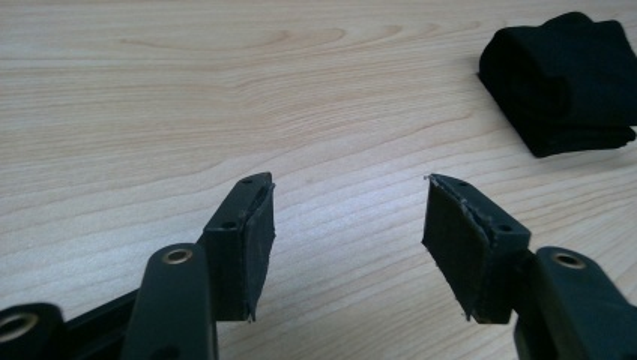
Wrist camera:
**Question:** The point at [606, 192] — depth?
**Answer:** Approx. 19.1 cm.

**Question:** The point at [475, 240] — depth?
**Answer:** Approx. 7.4 cm.

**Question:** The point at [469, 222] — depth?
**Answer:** Approx. 7.6 cm.

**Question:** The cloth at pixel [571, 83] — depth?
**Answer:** Approx. 17.7 cm.

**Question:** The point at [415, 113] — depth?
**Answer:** Approx. 19.7 cm.

